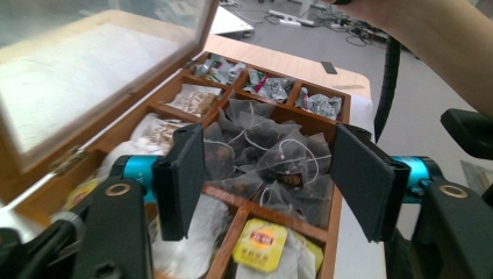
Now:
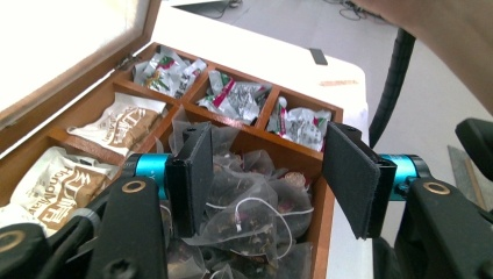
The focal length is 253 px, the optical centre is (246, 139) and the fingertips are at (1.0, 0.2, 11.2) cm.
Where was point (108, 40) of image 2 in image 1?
[176, 49]
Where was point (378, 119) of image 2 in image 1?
[379, 115]
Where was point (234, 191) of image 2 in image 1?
[276, 138]
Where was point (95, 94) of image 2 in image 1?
[172, 83]
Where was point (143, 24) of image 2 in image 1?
[199, 40]
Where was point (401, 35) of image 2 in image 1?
[388, 48]
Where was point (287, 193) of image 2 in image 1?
[313, 145]
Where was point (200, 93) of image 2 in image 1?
[243, 84]
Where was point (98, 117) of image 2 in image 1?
[172, 99]
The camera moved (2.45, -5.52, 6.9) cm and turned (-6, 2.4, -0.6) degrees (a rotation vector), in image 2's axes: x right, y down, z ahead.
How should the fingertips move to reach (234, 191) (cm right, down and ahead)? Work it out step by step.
Same point in image 1: (276, 138)
Lens distortion: small
Without the rotation = (276, 138) rotated by (6, -2.4, 0.6) degrees = (266, 112)
Disparity in y = 112 - 191 = -79 px
Pixels from centre = 112 - 139 = -27 px
Depth = (focal length · move down - pixels from centre · move ahead) / disparity = (253 · (-5.52) - (-27) · 6.9) / (-79) = (-1396.56 - (-186.3)) / (-79) = -1210.26 / (-79) = 15.3 cm
Right of the camera = (x - centre x) · depth / focal length = (234 - 246) · 15.3 / 253 = -0.7 cm
Down from the camera = (y - centre y) · depth / focal length = (191 - 139) · 15.3 / 253 = 3.1 cm
From the fingertips = (right, down, depth) - fingertips = (-0.7, 3.1, 15.3) - (1.0, 0.2, 11.2) = (-1.7, 2.9, 4.1) cm
Between the fingers? no
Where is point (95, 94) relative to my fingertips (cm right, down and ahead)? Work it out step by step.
Same point in image 1: (172, 83)
Lens distortion: small
Without the rotation = (172, 83) rotated by (6, -2.4, 0.6) degrees = (159, 53)
Disparity in x = 159 - 95 = 64 px
Pixels from centre = 159 - 246 = -87 px
Depth = (focal length · move right - pixels from centre · move ahead) / disparity = (253 · 2.45 - (-87) · 6.9) / 64 = (619.85 - (-600.3)) / 64 = 1220.15 / 64 = 19.1 cm
Right of the camera = (x - centre x) · depth / focal length = (95 - 246) · 19.1 / 253 = -11.4 cm
Down from the camera = (y - centre y) · depth / focal length = (94 - 139) · 19.1 / 253 = -3.4 cm
From the fingertips = (right, down, depth) - fingertips = (-11.4, -3.4, 19.1) - (1.0, 0.2, 11.2) = (-12.4, -3.6, 7.9) cm
Between the fingers? no
